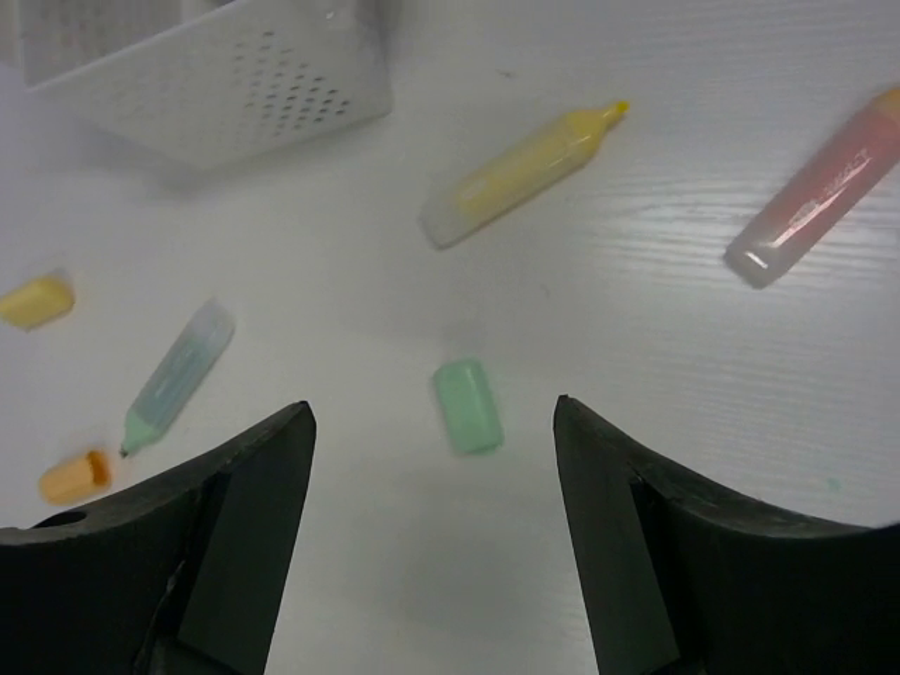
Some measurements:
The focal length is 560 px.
Let me know the length of the yellow highlighter located at (564,146).
1. 11.2 inches
2. 18.3 inches
3. 4.2 inches
4. 6.9 inches
3. 4.2 inches
Do you know how wide the yellow highlighter located at (564,146) is?
1. 3.7 inches
2. 0.9 inches
3. 1.9 inches
4. 7.5 inches
2. 0.9 inches
Out of the yellow marker located at (45,298) and the pink highlighter located at (861,153), which one is the farther away?
1. the yellow marker
2. the pink highlighter
1. the yellow marker
